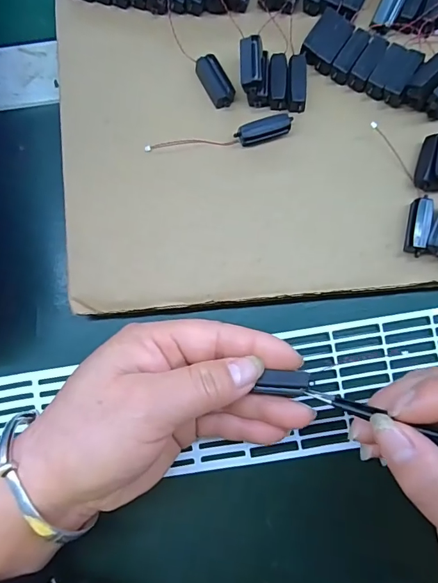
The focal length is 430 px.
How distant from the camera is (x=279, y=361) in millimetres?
204

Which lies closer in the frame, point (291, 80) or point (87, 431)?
point (87, 431)

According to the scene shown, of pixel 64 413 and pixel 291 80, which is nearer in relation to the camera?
pixel 64 413

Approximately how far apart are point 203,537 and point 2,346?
15.7cm

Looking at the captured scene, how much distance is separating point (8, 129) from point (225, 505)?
25.6 cm

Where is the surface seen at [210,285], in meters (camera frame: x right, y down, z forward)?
(-0.004, -0.003, 0.230)

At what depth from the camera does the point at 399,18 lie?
0.779 ft

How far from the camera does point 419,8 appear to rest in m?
0.237

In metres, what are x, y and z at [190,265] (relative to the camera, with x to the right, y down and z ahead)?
(-0.015, -0.014, 0.231)

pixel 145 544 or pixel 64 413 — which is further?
pixel 145 544

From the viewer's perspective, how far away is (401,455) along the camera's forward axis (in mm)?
170

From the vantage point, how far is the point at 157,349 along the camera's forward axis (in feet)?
0.630

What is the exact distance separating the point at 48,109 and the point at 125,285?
0.125 metres

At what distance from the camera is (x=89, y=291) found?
0.757 feet

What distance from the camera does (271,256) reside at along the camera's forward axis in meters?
0.229

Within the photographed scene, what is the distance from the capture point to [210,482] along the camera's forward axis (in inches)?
9.87

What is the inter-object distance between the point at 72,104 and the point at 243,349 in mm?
171

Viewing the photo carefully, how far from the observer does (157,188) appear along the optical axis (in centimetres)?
23.9

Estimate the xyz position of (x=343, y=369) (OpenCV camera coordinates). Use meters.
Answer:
(0.069, 0.044, 0.243)

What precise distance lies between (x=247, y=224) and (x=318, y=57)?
0.325 feet

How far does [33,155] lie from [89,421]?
0.170m
